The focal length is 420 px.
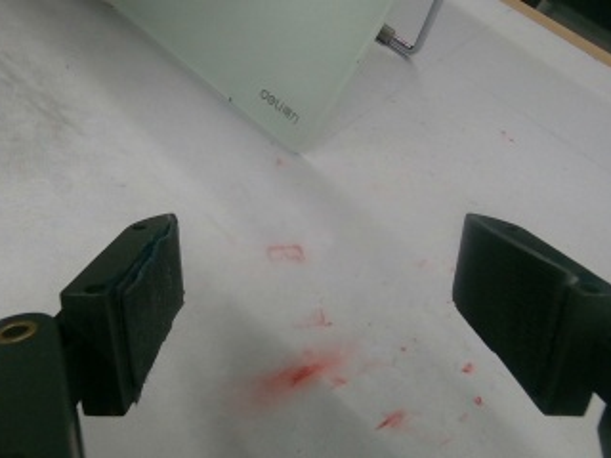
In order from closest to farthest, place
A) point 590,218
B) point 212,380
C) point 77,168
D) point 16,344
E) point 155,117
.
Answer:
point 16,344 → point 212,380 → point 77,168 → point 155,117 → point 590,218

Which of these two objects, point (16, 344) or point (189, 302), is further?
point (189, 302)

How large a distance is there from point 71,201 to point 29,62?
80 mm

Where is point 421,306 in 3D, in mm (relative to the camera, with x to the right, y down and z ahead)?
(44, 29, 159)

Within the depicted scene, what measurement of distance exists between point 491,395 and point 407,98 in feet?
0.53

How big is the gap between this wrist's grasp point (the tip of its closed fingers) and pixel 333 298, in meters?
0.04

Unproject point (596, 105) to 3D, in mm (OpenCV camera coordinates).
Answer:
(205, -87, 300)

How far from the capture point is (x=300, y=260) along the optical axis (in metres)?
0.16

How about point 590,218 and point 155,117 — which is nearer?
point 155,117

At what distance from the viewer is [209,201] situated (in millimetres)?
159

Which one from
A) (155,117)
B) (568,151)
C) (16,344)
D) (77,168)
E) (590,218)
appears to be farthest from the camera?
(568,151)

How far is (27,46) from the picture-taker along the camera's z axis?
0.18m

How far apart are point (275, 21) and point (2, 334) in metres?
0.15

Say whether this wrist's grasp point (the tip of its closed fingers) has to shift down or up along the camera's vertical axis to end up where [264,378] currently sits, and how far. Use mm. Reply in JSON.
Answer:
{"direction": "down", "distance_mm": 40}

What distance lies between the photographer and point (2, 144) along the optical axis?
147mm

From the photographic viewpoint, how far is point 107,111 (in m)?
0.17

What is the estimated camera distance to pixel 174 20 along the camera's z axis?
193 millimetres

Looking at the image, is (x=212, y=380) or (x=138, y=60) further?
(x=138, y=60)

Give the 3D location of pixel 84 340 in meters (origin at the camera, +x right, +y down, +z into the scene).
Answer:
(-0.035, 0.018, 0.065)

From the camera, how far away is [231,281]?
142mm

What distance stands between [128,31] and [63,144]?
8.3 centimetres

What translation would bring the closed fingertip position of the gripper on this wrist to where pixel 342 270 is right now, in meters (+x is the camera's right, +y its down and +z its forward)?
(0.011, 0.009, 0.046)

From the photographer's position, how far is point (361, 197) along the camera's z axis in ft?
0.60

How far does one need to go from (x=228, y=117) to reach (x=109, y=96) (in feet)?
0.17

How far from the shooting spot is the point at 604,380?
7.0 cm

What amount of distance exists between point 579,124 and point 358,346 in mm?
235

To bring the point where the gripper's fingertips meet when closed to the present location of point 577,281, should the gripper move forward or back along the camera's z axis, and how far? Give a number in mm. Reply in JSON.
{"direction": "back", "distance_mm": 41}
